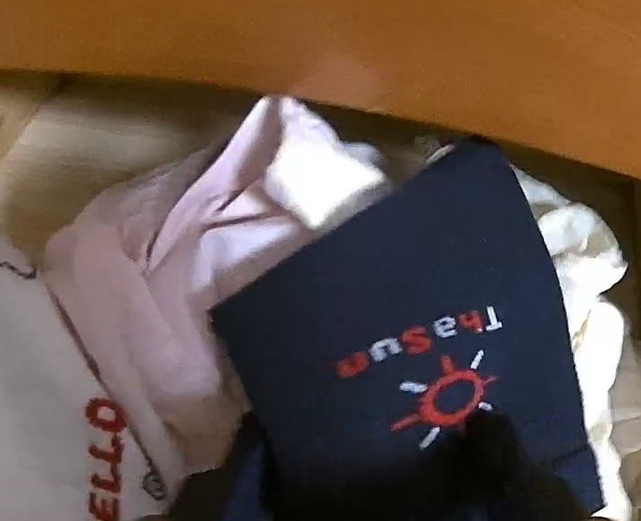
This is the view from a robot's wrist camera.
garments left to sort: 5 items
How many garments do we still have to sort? There are 5 items left to sort.
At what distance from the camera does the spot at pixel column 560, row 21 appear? 11.1cm
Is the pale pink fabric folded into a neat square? No, it's crumpled.
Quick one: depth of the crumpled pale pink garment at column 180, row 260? 13.7cm
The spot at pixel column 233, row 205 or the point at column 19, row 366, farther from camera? the spot at pixel column 233, row 205
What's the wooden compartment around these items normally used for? Storing clothes or household items
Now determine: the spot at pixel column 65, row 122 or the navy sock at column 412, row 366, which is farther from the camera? the spot at pixel column 65, row 122
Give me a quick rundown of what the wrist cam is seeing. Several fabric items are lying loosely in what looks like a wooden drawer. A navy piece with a red and white sun design is in front, with crumpled pale pink fabric beside it. White fabric with red lettering is at the left, and more whitish fabric is at the right.
